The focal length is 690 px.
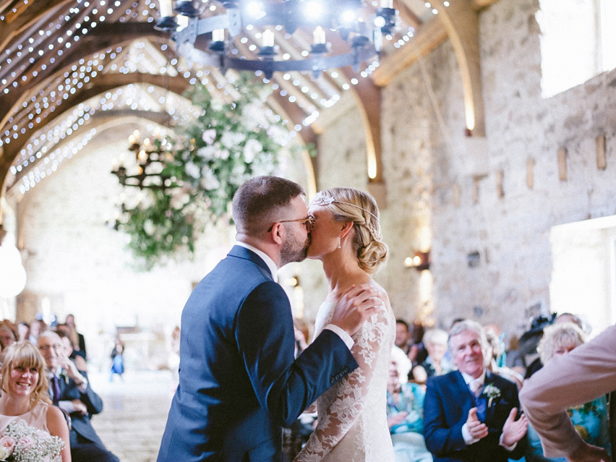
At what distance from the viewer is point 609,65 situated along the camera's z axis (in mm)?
5733

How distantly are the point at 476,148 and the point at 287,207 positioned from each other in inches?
216

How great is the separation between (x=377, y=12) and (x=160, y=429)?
4.79m

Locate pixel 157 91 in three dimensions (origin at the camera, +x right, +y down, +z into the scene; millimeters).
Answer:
(-3552, -3288, 16253)

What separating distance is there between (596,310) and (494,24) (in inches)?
116

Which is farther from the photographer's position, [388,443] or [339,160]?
[339,160]

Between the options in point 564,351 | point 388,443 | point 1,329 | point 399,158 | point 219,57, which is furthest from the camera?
point 399,158

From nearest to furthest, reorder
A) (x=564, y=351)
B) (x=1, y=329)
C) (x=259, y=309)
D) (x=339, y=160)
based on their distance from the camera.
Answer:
(x=259, y=309)
(x=564, y=351)
(x=1, y=329)
(x=339, y=160)

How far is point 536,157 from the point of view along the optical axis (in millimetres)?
6173

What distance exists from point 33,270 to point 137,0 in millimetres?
9000

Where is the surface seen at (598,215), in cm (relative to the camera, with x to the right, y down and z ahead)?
(222, -12, 526)

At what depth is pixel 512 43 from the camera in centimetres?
653

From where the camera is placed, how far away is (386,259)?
6.89ft

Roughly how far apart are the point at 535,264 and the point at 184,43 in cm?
365

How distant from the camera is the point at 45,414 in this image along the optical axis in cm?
304

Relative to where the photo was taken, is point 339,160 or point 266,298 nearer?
point 266,298

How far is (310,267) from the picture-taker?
1210 cm

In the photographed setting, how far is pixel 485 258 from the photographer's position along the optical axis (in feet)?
23.1

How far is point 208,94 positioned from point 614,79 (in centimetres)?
322

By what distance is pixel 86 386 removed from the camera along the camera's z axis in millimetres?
4167

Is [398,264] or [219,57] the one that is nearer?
[219,57]

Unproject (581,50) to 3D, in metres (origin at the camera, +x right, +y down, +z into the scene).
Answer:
(2.38, -1.57, 5.98)

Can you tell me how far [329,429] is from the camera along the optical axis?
182 centimetres
